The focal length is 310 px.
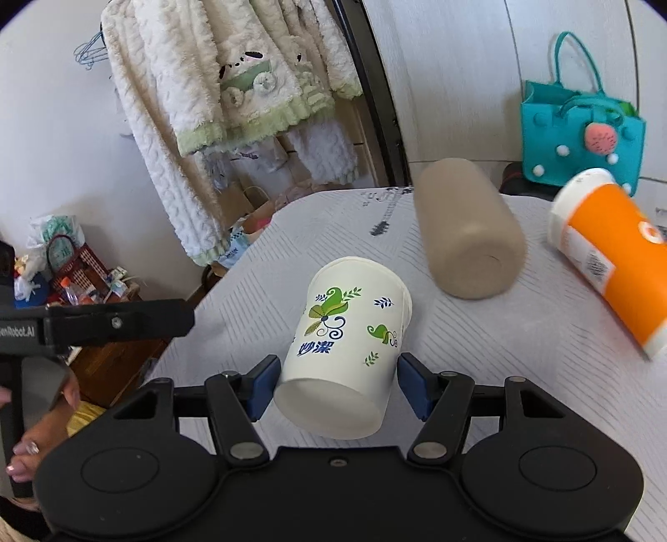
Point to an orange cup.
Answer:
(613, 254)

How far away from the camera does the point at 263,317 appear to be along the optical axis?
27.6cm

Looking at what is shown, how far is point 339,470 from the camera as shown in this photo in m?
0.052

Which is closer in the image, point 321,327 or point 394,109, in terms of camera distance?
point 321,327

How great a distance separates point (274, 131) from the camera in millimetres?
569

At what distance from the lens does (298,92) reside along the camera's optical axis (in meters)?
0.538

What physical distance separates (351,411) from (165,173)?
81.1cm

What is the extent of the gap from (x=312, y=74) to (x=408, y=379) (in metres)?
0.715

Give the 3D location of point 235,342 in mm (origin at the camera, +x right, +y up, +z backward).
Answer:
(-91, -46, -262)

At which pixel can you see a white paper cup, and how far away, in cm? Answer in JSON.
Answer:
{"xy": [346, 346], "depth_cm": 12.1}

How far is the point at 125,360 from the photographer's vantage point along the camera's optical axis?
0.851 meters

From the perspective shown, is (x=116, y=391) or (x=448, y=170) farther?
(x=116, y=391)

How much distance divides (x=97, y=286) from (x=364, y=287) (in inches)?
41.75

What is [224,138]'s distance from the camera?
0.504 metres

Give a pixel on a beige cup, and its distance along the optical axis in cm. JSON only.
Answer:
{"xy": [467, 234], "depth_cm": 18.2}

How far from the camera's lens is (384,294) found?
5.52 inches

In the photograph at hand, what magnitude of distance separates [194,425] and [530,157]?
2.379 ft

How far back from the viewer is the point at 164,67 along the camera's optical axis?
0.395 m

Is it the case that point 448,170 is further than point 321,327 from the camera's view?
Yes

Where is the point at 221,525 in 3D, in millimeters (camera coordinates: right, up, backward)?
(-19, -38, -37)
